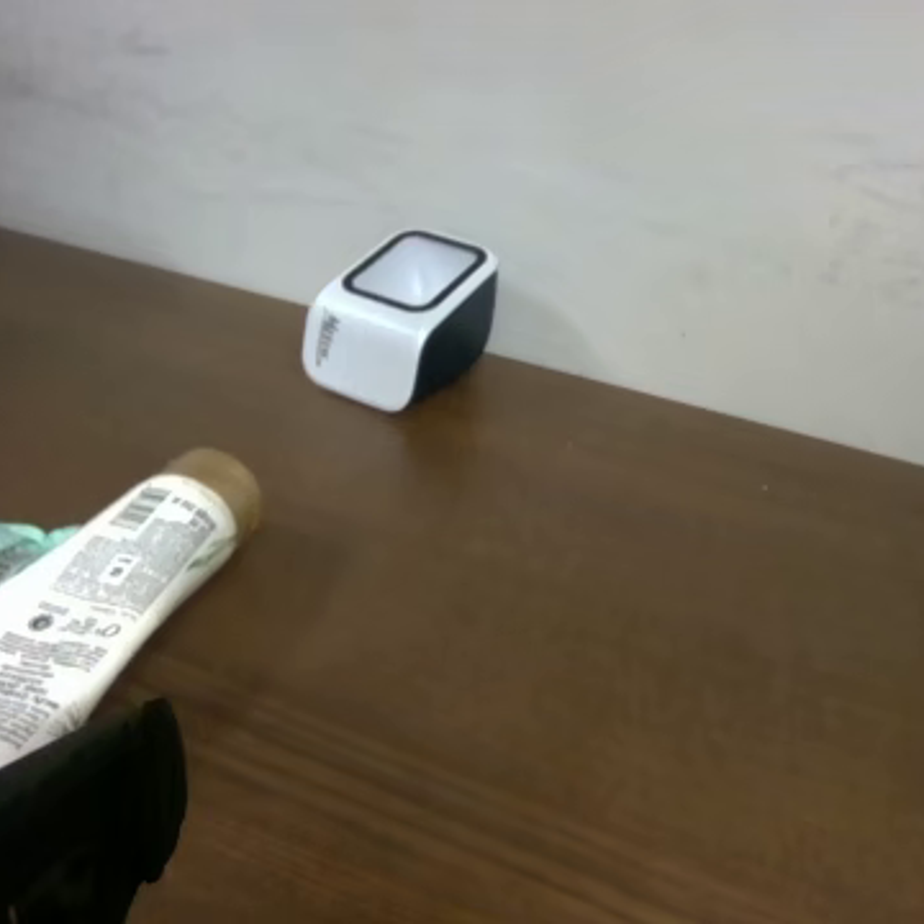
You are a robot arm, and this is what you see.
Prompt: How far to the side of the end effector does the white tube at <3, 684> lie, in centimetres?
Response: 18.5 left

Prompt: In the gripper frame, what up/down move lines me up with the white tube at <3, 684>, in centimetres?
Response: 10.5 down

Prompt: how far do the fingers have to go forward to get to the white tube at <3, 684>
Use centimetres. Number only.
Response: 13.9

